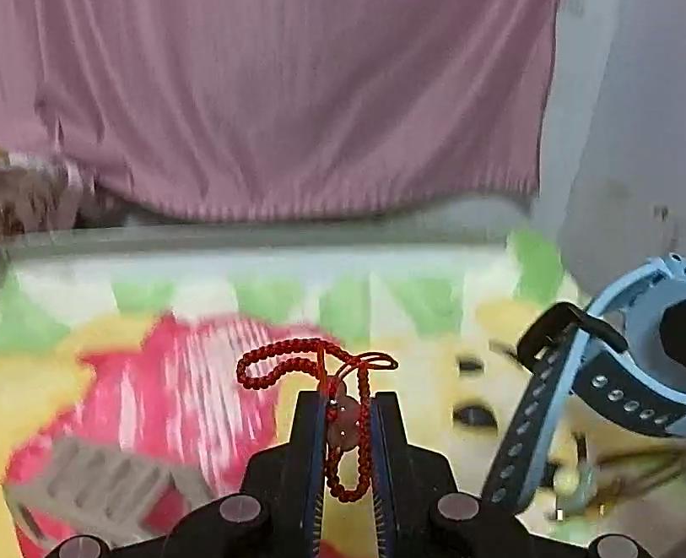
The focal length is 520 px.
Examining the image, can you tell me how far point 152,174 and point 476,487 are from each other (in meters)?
1.195

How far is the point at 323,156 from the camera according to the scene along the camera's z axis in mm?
1271

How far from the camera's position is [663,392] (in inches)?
4.67

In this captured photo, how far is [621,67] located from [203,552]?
1.555m

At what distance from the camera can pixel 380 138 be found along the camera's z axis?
1.269 meters

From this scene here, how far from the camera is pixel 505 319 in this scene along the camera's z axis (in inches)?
12.49

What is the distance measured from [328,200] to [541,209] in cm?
66.5

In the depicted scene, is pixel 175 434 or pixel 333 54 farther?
pixel 333 54

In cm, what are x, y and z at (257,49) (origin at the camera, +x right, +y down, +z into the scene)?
(-19.5, -52.3, 109.4)

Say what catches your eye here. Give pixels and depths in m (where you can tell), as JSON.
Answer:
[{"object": "blue watch", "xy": [650, 365]}, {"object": "grey comb clip", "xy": [101, 487], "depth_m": 0.121}, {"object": "red braided cord", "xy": [346, 432]}]

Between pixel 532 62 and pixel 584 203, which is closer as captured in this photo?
pixel 532 62

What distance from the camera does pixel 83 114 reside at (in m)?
1.100

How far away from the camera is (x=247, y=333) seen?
0.893 ft

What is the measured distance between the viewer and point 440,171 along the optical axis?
1341 mm

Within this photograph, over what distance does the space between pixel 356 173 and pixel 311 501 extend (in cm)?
126.8

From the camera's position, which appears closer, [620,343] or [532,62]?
[620,343]

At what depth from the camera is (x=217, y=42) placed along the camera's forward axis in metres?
1.070

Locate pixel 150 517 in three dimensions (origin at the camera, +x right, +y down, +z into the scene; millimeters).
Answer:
(-49, 60, 115)
